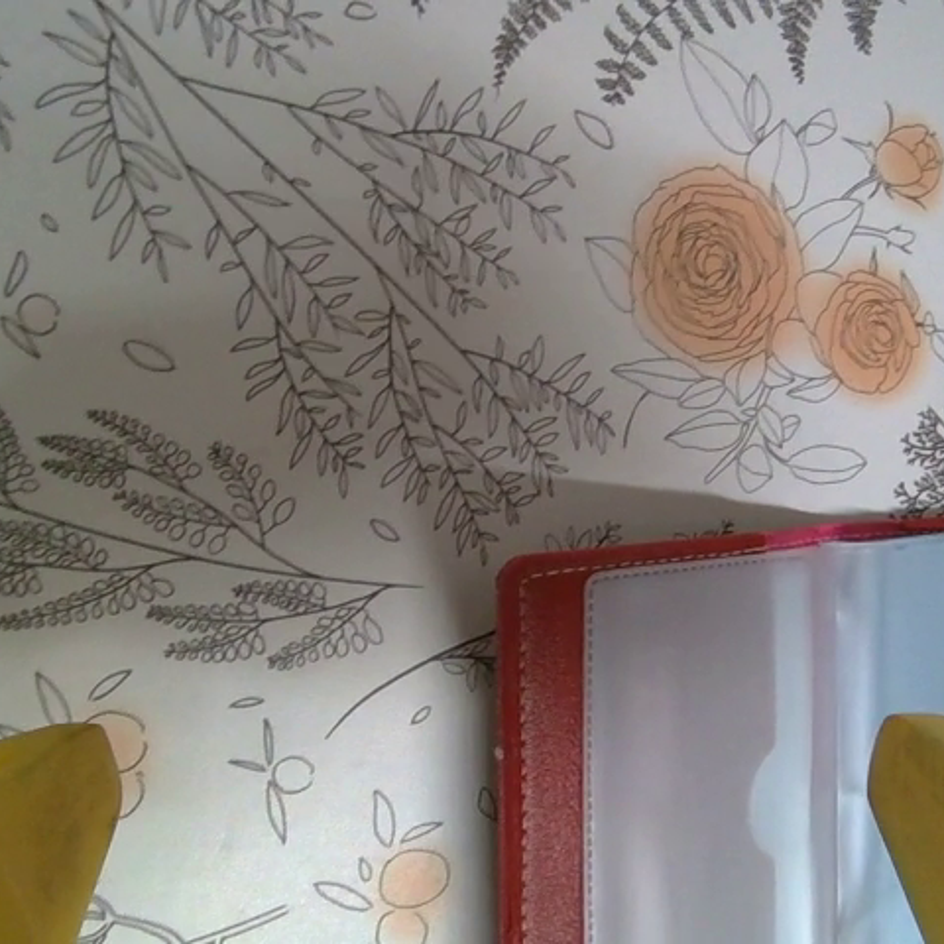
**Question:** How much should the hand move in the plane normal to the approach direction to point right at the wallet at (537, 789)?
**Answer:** 8 mm to the right / 38 mm down.

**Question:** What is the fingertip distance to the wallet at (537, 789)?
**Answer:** 48 mm.

